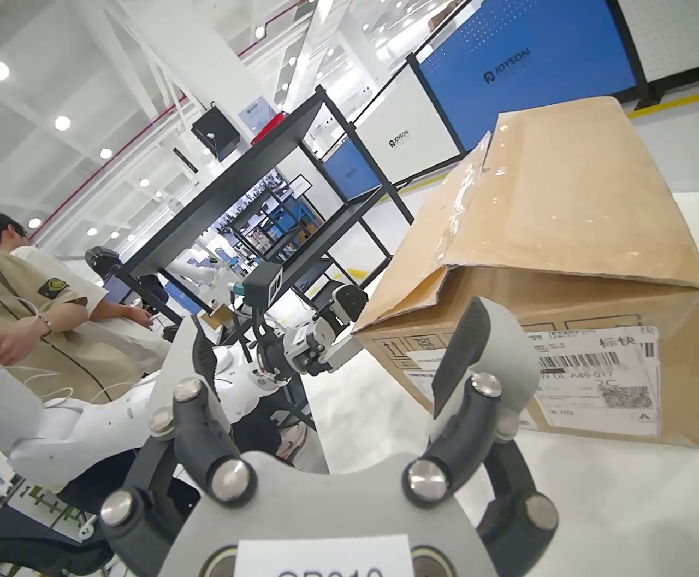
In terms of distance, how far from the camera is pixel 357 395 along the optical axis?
1.445 feet

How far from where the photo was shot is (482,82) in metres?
2.074

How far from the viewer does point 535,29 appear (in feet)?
5.114

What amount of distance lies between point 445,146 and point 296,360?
322.4cm

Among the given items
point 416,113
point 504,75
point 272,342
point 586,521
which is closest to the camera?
point 586,521

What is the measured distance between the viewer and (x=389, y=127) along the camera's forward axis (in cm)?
314.2

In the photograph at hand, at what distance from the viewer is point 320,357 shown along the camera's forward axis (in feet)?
1.030

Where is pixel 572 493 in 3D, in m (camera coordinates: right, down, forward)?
(0.188, 0.160, 0.194)

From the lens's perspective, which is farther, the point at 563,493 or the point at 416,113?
the point at 416,113

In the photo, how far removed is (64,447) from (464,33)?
3.062 metres

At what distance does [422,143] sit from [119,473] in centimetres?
352.5

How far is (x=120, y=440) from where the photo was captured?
41.2 cm

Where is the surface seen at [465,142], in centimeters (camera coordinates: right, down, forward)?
(132.5, -150.8, 261.6)

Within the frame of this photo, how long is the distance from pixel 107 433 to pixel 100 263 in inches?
50.86

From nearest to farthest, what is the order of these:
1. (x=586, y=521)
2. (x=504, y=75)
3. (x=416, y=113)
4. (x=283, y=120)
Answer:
1. (x=586, y=521)
2. (x=283, y=120)
3. (x=504, y=75)
4. (x=416, y=113)

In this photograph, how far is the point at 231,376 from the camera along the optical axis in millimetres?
361

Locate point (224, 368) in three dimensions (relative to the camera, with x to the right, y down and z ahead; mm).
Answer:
(-157, 110, 373)

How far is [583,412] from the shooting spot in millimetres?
196

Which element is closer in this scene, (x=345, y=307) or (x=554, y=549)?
(x=554, y=549)

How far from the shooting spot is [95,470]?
0.571 metres

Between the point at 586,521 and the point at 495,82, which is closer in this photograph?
the point at 586,521

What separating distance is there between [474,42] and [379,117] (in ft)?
4.543

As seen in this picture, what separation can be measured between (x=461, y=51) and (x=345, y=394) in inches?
111.43
